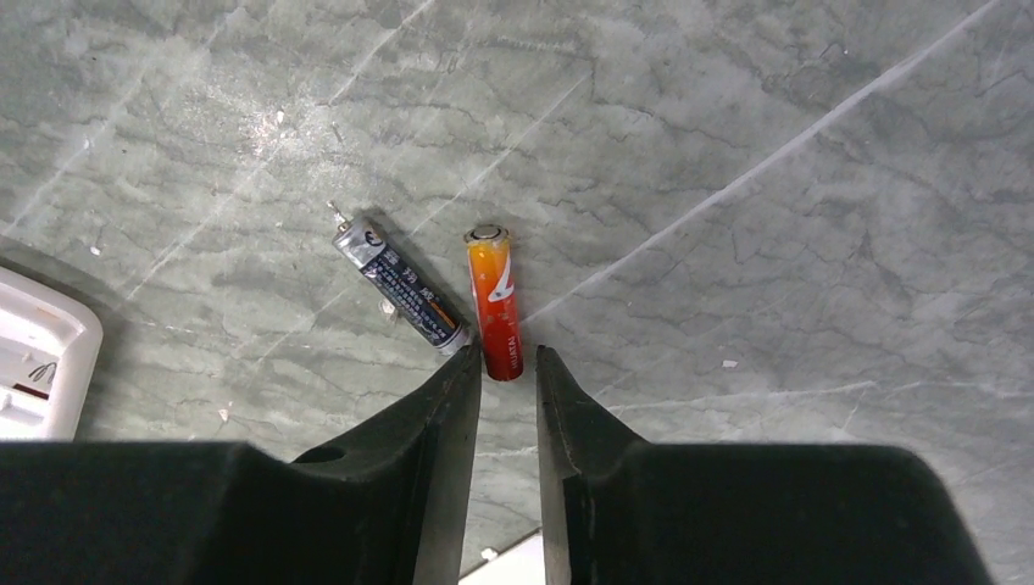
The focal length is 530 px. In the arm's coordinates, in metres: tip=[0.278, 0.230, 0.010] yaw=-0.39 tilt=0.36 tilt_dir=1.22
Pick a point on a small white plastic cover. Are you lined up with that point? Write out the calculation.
Small white plastic cover: at (51, 334)
Spot straight below the gripper: (506, 356)
Offset right in the picture ≈ -0.111 m
Offset up in the picture ≈ 0.017 m
Picture right, in the arm's axes = (cos(yaw), sin(yaw)) = (cos(-0.39), sin(-0.39)) = (0.925, -0.380)
Picture up, in the arm's axes = (-sin(yaw), cos(yaw)) = (0.380, 0.925)
Move = offset right · picture right + offset up · picture up = -0.111 · (0.925, -0.380) + 0.017 · (0.380, 0.925) = (-0.096, 0.058) m
New position = tip + move = (0.278, 0.230) + (-0.096, 0.058) = (0.182, 0.288) m
Length of the move = √((-0.096)² + 0.058²) = 0.112 m
Lined up (within 0.02 m)? 0.112 ≥ 0.02, so no
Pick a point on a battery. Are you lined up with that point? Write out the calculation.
Battery: at (485, 238)
Spot straight below the gripper: (506, 356)
Offset right in the picture ≈ -0.004 m
Offset up in the picture ≈ 0.038 m
Picture right, in the arm's axes = (cos(yaw), sin(yaw)) = (cos(-0.39), sin(-0.39)) = (0.925, -0.380)
Picture up, in the arm's axes = (-sin(yaw), cos(yaw)) = (0.380, 0.925)
Move = offset right · picture right + offset up · picture up = -0.004 · (0.925, -0.380) + 0.038 · (0.380, 0.925) = (0.011, 0.037) m
New position = tip + move = (0.278, 0.230) + (0.011, 0.037) = (0.289, 0.267) m
Length of the move = √(0.011² + 0.037²) = 0.039 m
Lined up (within 0.02 m)? 0.039 ≥ 0.02, so no
